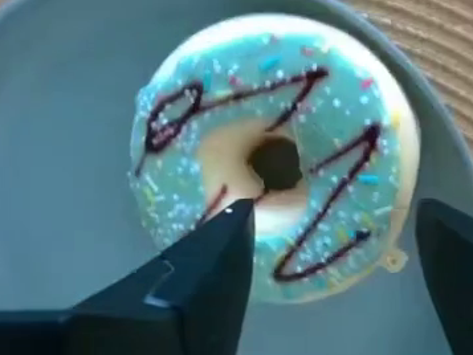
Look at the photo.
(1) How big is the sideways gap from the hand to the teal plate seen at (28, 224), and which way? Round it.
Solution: left: 11cm
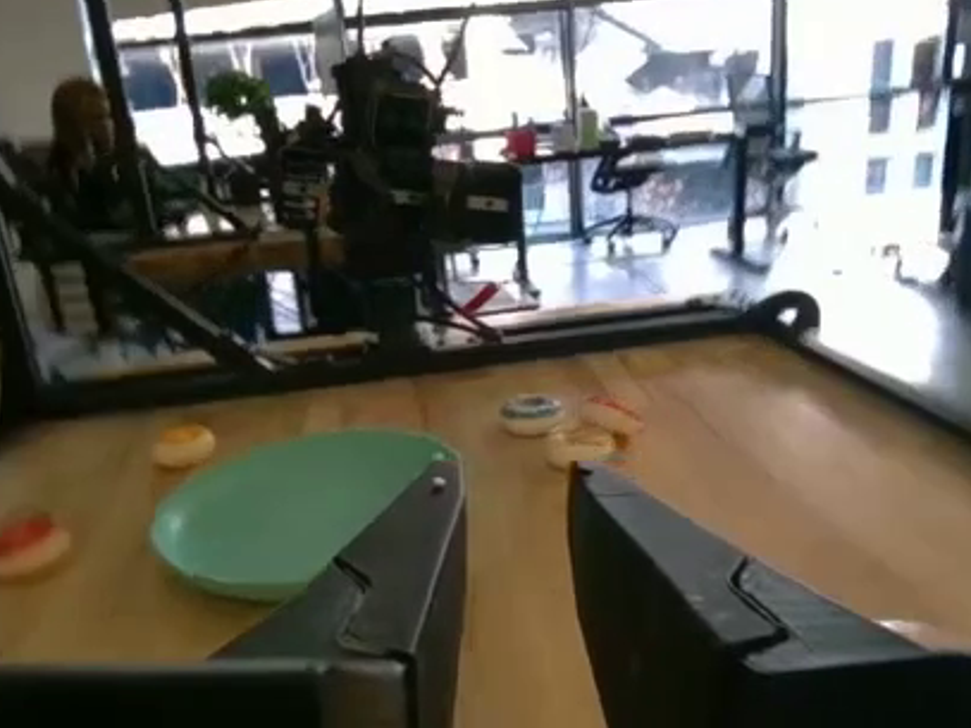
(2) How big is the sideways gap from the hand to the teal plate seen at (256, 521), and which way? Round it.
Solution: left: 14cm
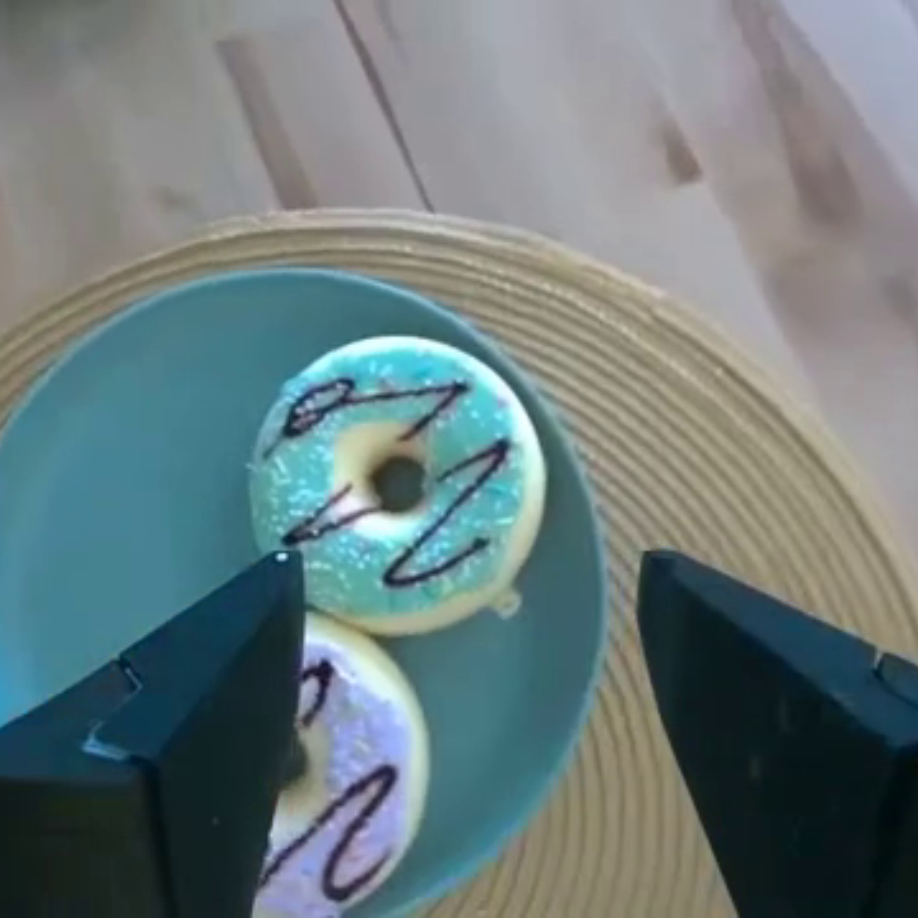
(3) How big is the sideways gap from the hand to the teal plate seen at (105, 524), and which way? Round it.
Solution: left: 10cm
